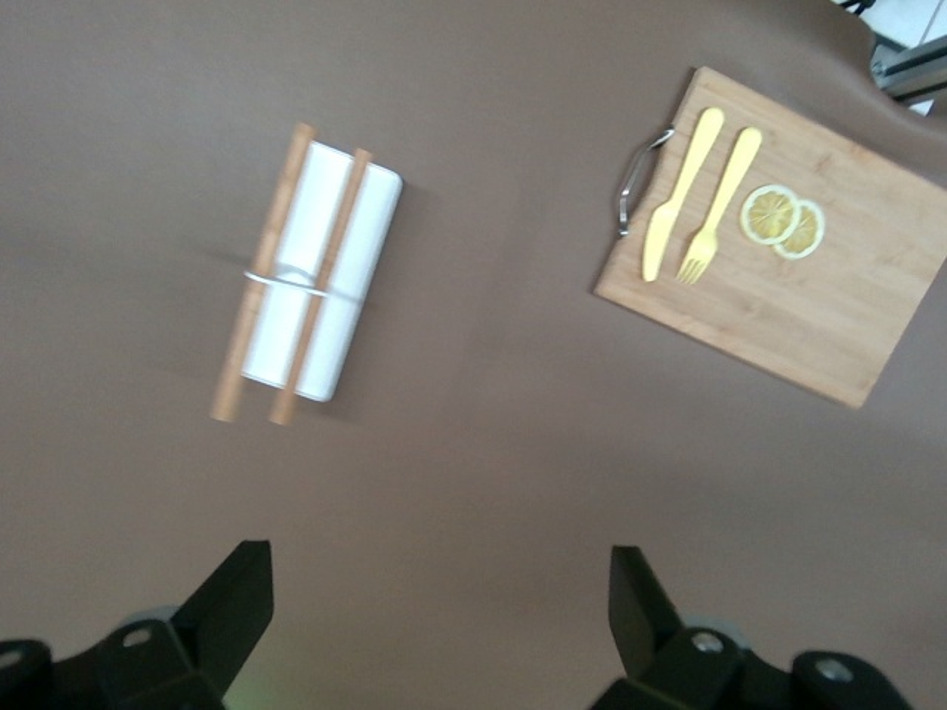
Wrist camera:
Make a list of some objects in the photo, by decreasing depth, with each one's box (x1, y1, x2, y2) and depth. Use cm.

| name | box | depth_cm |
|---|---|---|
| wooden cutting board | [595, 68, 947, 407] | 61.1 |
| lemon slice | [774, 200, 826, 260] | 58.9 |
| lemon slice | [740, 185, 801, 246] | 58.2 |
| yellow fork | [678, 127, 762, 284] | 57.7 |
| yellow knife | [642, 106, 724, 281] | 55.7 |
| white rectangular tray | [243, 142, 402, 401] | 54.6 |
| wooden stick | [269, 149, 371, 426] | 49.4 |
| wooden stick | [210, 123, 317, 422] | 45.9 |

